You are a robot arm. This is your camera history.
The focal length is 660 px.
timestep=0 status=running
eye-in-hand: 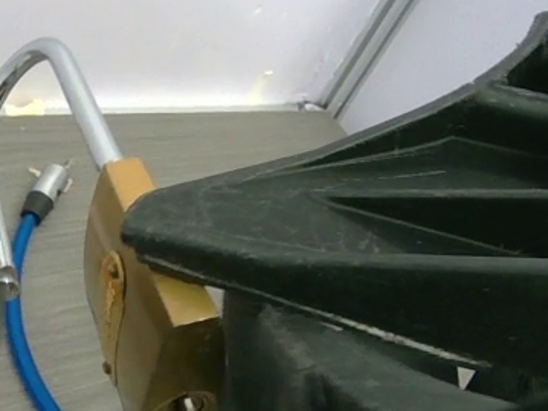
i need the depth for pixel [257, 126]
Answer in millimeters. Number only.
819
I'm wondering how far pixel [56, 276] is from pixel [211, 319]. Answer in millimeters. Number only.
427
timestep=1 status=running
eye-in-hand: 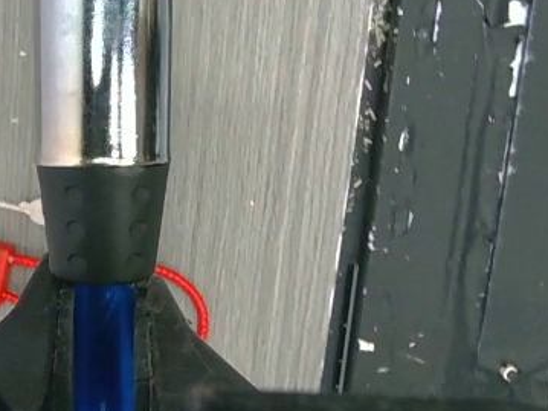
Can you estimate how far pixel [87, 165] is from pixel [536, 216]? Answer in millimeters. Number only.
295
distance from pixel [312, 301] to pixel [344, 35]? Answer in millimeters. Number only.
135
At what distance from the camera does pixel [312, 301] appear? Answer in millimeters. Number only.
355
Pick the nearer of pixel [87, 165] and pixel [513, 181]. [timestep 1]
pixel [87, 165]
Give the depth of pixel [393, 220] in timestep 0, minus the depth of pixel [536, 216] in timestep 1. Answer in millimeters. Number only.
-228
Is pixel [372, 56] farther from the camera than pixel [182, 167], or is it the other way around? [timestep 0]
pixel [372, 56]
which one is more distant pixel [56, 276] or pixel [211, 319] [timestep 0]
pixel [56, 276]
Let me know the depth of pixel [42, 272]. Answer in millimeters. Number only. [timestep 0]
503
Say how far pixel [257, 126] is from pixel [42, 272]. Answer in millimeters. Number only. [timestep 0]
385
